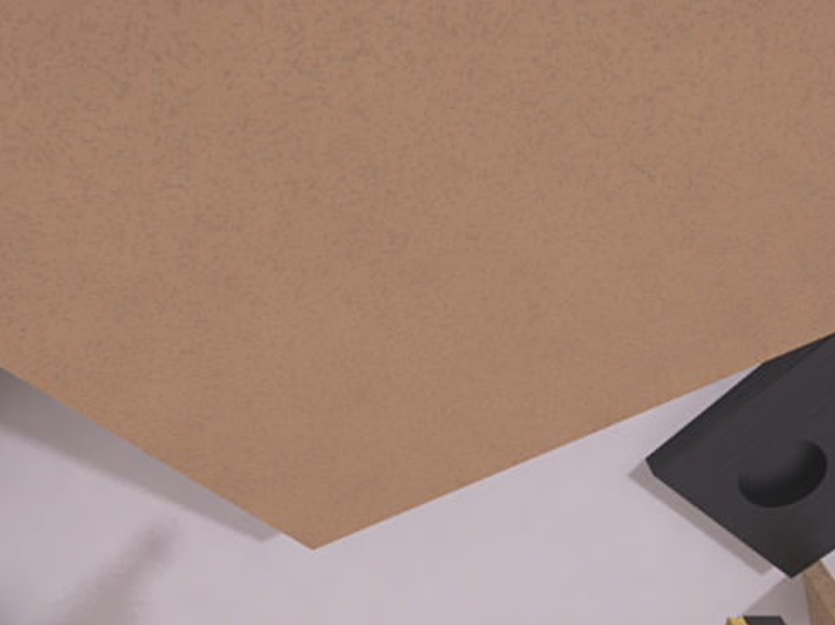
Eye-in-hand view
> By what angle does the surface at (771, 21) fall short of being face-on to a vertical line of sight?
26°.
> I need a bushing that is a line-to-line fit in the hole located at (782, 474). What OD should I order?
1.1 in.
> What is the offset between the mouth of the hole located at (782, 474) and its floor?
0.3 in.
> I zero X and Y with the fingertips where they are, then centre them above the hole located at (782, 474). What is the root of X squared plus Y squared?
7.2 in.
